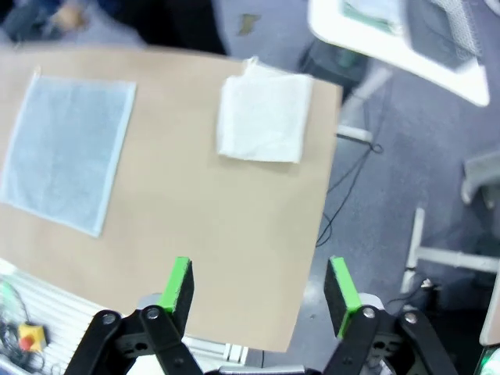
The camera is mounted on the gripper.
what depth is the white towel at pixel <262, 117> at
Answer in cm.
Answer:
56 cm
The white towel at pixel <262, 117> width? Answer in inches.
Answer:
7 in
